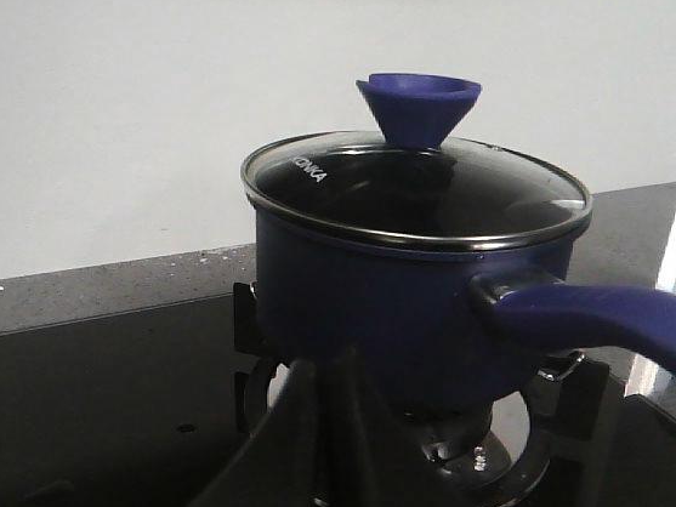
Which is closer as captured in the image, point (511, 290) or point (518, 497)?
point (511, 290)

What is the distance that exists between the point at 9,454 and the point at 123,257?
236mm

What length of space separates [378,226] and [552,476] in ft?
0.62

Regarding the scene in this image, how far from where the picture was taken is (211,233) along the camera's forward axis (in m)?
0.56

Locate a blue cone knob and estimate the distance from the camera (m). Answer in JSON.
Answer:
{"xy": [419, 103], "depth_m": 0.266}

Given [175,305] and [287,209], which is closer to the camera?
[287,209]

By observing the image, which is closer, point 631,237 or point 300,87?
point 300,87

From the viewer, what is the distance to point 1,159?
0.47 meters

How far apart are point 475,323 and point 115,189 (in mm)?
370

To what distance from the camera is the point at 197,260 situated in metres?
0.54

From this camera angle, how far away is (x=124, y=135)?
49.5 centimetres

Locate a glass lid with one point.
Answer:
[424,186]

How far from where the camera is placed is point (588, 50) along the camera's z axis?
62.4 cm

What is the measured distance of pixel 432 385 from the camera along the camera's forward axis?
0.859 ft

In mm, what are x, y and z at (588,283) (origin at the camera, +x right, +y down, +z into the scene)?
(221, 26, 538)

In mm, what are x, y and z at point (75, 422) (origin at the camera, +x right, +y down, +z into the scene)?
(-151, 97, 348)

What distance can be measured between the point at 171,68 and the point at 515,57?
334 millimetres

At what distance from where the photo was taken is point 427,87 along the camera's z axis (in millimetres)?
294

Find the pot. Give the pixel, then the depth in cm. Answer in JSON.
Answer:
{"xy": [399, 294], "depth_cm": 24.1}

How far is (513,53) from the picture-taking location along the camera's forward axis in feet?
1.95
